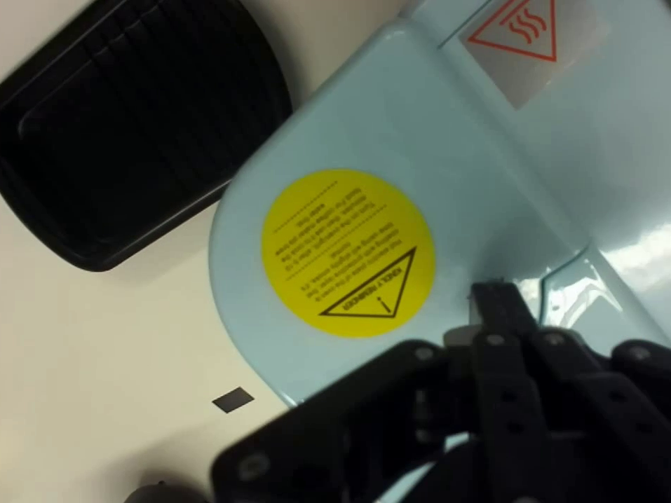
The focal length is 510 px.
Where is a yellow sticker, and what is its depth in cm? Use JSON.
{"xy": [348, 249], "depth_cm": 18.5}
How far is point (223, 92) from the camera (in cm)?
38.1
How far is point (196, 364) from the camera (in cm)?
47.7
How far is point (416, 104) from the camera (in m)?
0.164
